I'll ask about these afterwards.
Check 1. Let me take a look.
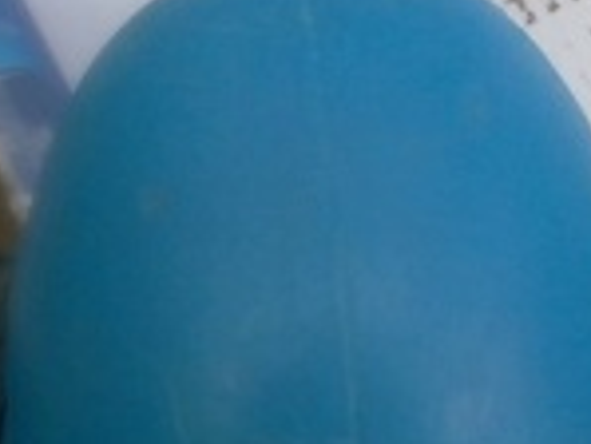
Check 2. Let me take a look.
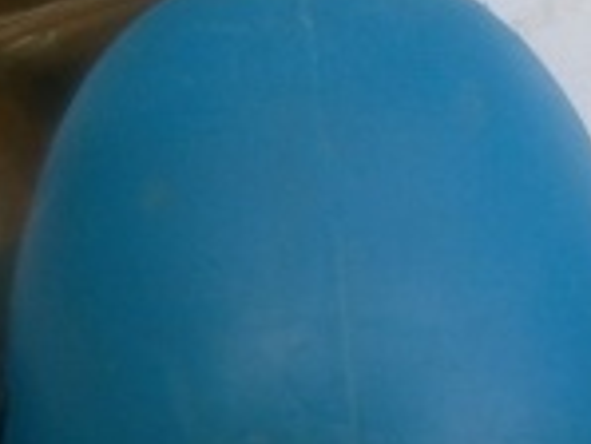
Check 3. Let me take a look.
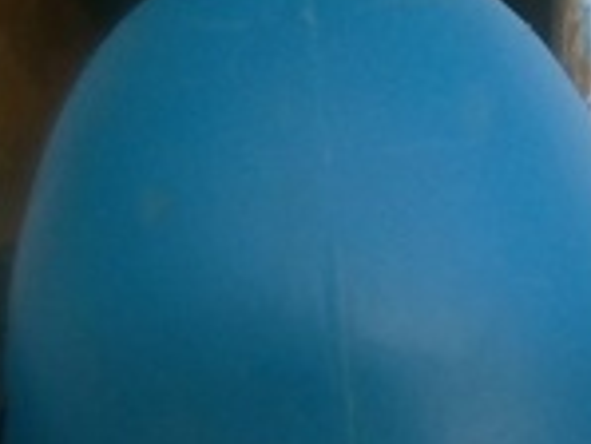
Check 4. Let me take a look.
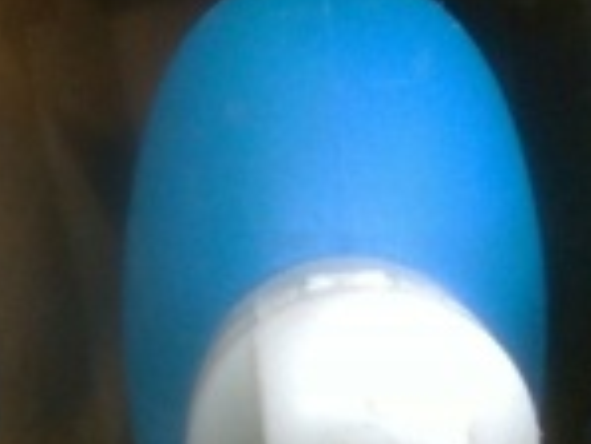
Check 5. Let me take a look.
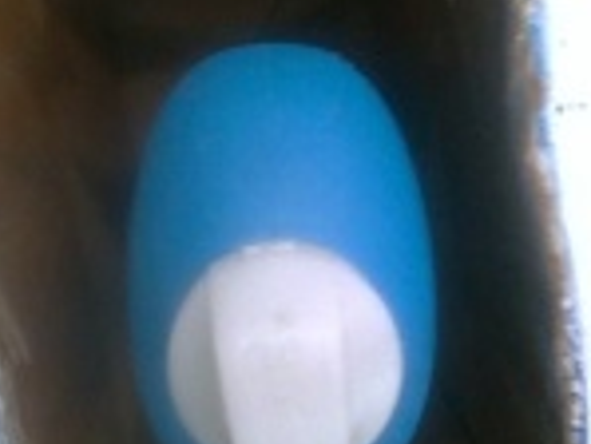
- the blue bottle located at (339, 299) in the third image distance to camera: 6.9 cm
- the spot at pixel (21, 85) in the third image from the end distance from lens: 17.2 cm
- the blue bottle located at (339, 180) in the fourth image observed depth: 9.5 cm
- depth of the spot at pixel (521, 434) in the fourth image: 7.0 cm
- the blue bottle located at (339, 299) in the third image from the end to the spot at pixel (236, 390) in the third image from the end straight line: 1.1 cm
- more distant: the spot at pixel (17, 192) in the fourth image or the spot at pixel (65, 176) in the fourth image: the spot at pixel (65, 176) in the fourth image
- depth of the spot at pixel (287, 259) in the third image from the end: 7.0 cm
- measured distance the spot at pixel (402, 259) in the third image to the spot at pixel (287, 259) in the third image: 0.9 cm
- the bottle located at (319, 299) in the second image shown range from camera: 6.9 cm
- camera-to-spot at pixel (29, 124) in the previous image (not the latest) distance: 15.6 cm
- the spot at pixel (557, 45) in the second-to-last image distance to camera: 14.0 cm
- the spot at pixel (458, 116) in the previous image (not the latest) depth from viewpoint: 10.5 cm
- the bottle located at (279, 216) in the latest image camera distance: 12.9 cm
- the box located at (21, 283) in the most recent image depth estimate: 16.3 cm
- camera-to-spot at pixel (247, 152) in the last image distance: 13.8 cm
